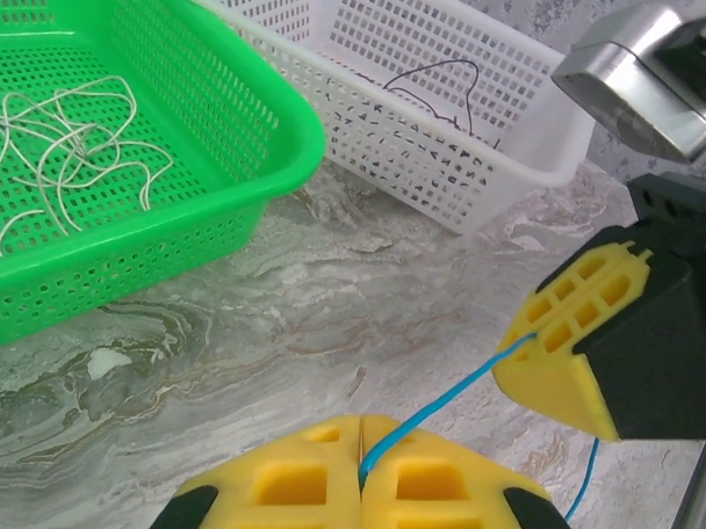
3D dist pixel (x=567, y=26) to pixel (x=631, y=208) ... 26.5 cm.
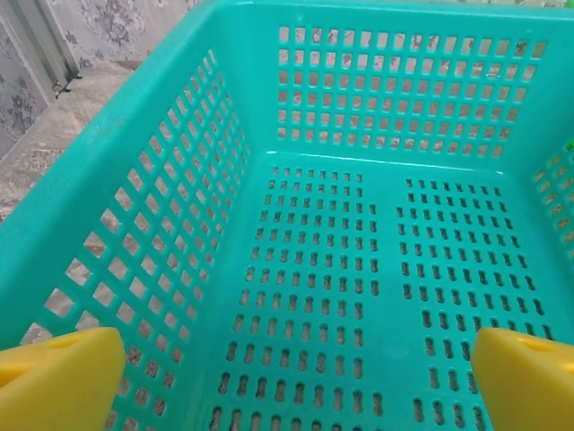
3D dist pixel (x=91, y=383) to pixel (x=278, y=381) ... 10.3 cm.
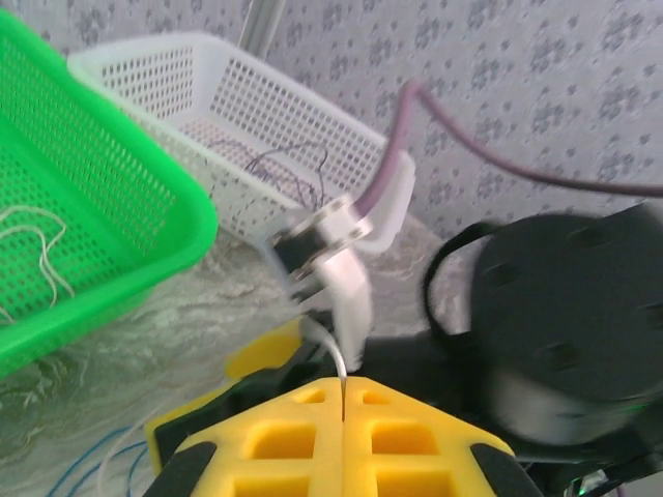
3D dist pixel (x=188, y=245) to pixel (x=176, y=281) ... 10.6 cm.
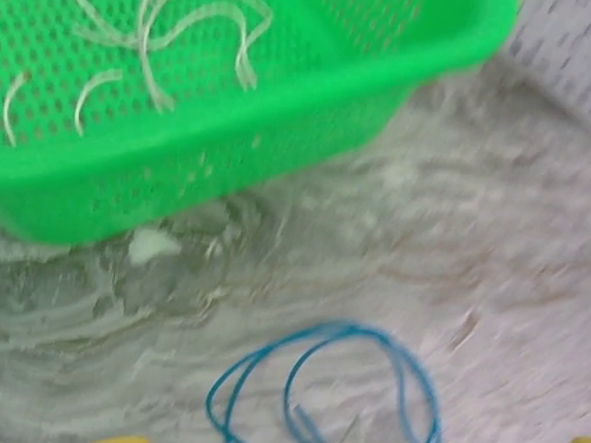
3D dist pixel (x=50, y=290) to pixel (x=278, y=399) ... 10.3 cm.
